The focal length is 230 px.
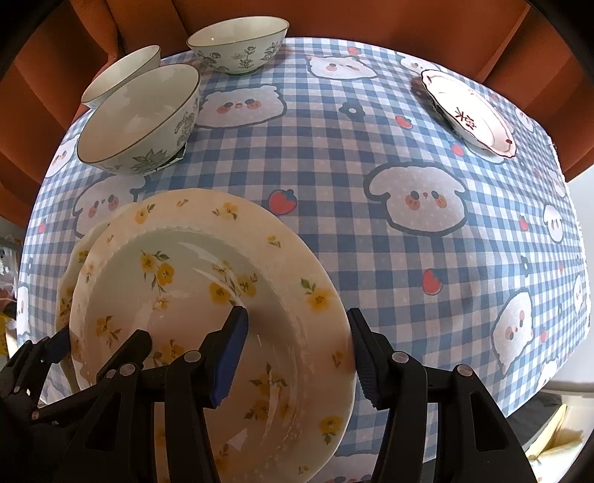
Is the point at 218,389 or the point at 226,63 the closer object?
the point at 218,389

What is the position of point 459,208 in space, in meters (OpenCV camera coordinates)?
(0.168, -0.047, 0.188)

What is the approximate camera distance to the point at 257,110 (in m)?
0.208

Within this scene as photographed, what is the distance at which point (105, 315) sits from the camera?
123mm

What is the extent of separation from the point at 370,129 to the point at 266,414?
265 mm

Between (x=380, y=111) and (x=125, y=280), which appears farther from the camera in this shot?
(x=380, y=111)

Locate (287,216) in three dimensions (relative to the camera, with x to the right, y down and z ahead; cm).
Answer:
(-0.6, -3.0, 17.8)

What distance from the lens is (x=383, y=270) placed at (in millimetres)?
169

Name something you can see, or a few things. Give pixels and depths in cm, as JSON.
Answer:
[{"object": "blue checked cloth", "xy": [334, 156], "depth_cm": 19.4}]

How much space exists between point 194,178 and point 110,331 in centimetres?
14.9

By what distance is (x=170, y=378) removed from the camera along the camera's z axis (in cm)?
6.2

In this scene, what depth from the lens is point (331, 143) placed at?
199 millimetres

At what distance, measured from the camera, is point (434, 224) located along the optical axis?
0.182m

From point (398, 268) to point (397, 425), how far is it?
0.141m

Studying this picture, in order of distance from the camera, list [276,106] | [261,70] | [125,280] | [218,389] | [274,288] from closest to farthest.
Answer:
[218,389], [274,288], [125,280], [276,106], [261,70]

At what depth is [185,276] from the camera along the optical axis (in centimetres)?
13.6

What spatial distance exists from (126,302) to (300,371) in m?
0.132

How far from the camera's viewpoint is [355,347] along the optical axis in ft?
0.307
